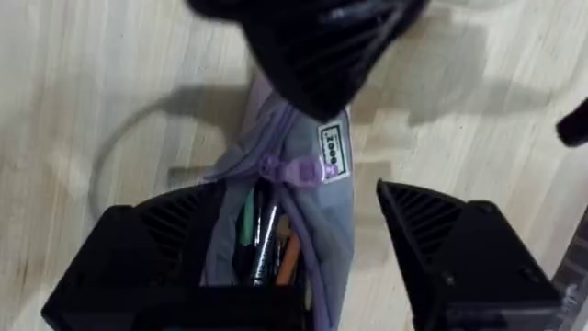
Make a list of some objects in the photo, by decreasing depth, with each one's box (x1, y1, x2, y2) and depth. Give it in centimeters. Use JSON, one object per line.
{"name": "orange pencil", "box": [276, 233, 300, 286], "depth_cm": 24.5}
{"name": "green pen", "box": [240, 189, 254, 246], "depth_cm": 23.6}
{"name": "black pen", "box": [251, 194, 279, 286], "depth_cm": 23.4}

